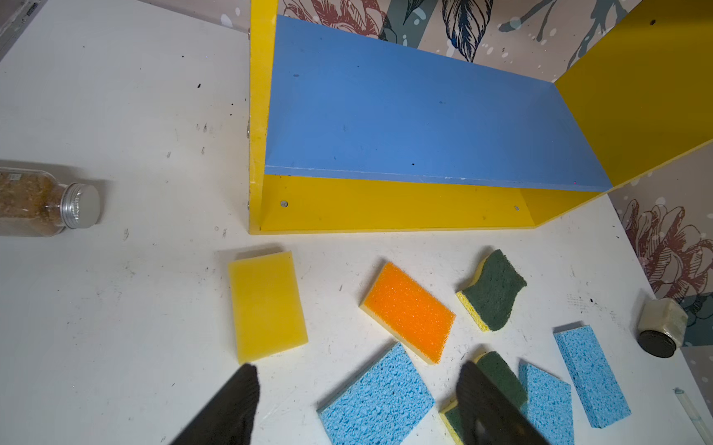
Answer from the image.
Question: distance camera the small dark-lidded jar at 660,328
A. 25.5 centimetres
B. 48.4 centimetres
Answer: B

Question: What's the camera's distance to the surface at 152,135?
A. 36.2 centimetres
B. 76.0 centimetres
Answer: A

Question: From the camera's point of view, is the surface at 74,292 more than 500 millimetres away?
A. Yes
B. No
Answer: B

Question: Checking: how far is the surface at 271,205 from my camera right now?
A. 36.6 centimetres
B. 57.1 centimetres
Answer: A

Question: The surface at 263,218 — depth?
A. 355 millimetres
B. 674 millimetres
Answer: A

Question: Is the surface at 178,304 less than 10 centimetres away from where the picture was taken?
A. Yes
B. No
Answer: B

